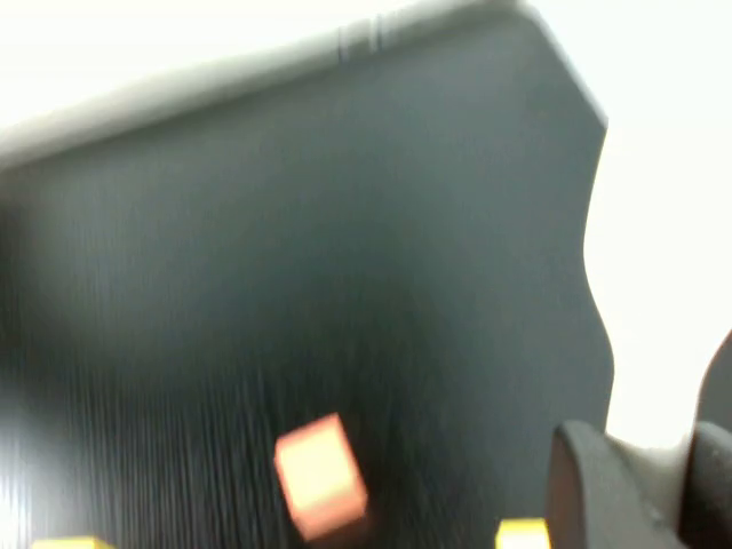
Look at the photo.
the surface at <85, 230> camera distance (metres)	0.539
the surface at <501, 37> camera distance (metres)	0.600
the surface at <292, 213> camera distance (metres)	0.521
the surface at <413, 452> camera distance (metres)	0.408
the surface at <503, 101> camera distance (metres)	0.556
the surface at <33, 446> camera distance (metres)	0.443
